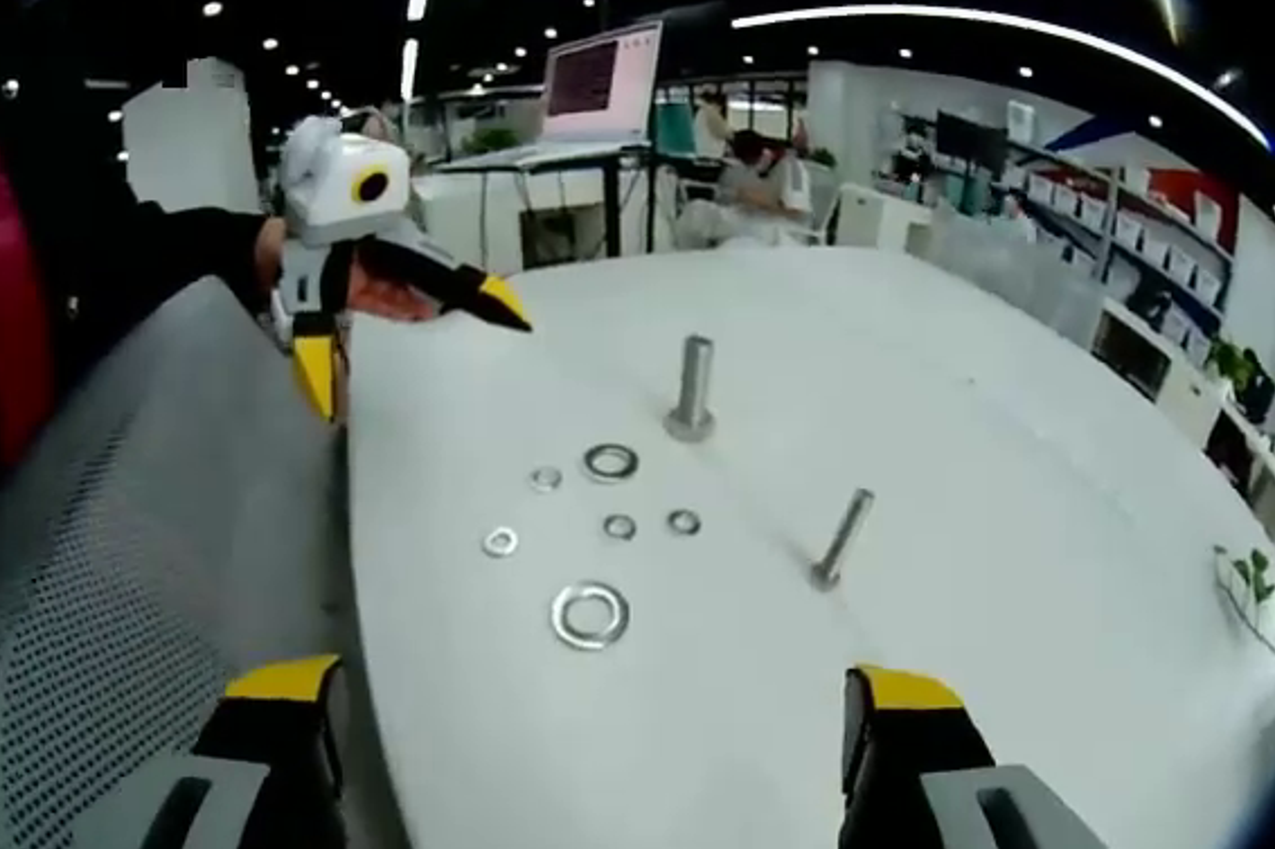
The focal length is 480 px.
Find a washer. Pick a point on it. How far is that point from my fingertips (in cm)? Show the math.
Where the fingertips would meet: pixel (588, 682), depth ≈ 12.5 cm
Washer: pixel (591, 642), depth ≈ 20.6 cm
Forward = object depth − fingertip depth = 20.6 − 12.5 = 8.1 cm
Right of the fingertips ≈ 0.4 cm
Down from the fingertips ≈ 1.9 cm
Straight-line distance = √(forward² + right² + down²) = √(8.1² + 0.4² + 1.9²) = 8.3 cm
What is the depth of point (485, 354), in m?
0.43
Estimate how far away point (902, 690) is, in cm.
7.7
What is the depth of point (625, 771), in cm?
15.9
